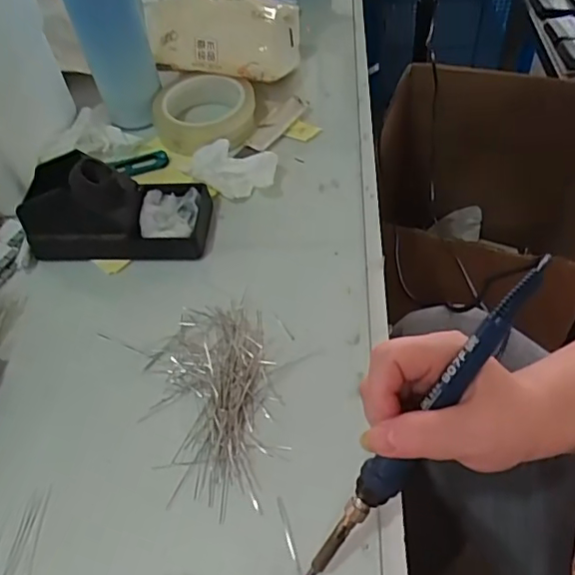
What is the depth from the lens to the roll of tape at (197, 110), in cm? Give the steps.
Edge pixels: (152, 112), (255, 112)
Actual span parallel to the image plane ≈ 10.9 cm
Span in the image = 255 − 152 = 103 px
Focal length ≈ 570 px
Distance from the camera = focal length × actual span ÷ span in the image = 570 × 10.9 ÷ 103 = 60.3 cm
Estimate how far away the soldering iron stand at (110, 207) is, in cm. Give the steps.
Edge pixels: (16, 209), (213, 209)
Actual span parallel to the image plane ≈ 17.4 cm
Span in the image = 213 − 16 = 197 px
Distance from the camera = focal length × actual span ÷ span in the image = 570 × 17.4 ÷ 197 = 50.3 cm
